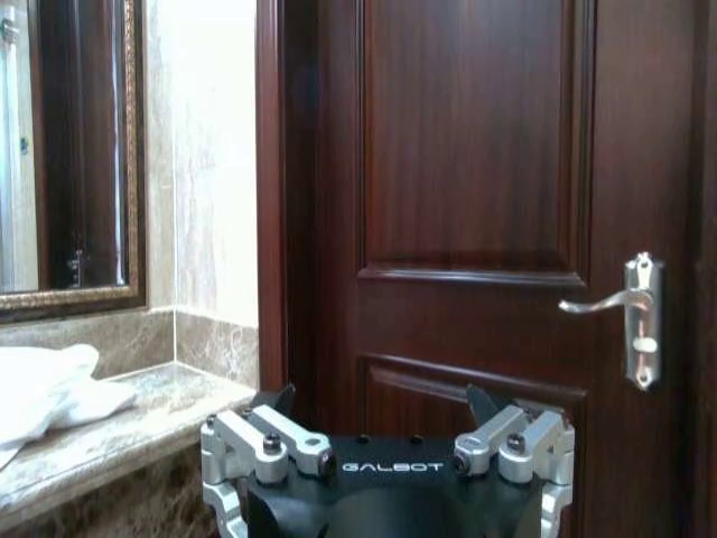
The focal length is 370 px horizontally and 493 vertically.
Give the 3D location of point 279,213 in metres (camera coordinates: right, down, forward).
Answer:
(-0.182, -0.099, 0.788)

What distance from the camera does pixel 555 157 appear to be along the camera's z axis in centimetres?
58.1

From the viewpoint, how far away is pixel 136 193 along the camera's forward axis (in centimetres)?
93.8

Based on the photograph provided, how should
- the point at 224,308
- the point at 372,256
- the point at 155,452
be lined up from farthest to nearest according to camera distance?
the point at 224,308 → the point at 372,256 → the point at 155,452

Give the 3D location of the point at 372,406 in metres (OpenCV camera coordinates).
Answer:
(0.019, 0.215, 0.796)

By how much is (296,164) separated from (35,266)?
5.445 ft

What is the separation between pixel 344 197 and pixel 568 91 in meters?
0.449

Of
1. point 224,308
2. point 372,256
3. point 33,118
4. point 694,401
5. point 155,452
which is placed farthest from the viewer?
point 33,118

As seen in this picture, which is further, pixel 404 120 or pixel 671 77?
pixel 404 120

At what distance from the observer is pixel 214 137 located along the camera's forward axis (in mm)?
959

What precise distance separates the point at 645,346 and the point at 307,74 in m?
0.740

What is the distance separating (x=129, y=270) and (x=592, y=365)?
1.027m

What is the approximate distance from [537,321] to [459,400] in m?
0.178

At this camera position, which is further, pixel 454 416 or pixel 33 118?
pixel 33 118

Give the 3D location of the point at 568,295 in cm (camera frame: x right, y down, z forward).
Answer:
(32.3, 2.5, 57.6)

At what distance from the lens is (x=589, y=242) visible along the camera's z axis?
1.834 feet

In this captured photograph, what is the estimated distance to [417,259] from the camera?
2.387 feet

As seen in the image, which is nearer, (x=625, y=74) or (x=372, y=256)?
(x=625, y=74)

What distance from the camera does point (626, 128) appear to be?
0.526m

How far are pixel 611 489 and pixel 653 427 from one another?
9.5cm

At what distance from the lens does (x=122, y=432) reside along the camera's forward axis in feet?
2.170

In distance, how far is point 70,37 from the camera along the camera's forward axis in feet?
5.429

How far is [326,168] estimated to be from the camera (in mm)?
848
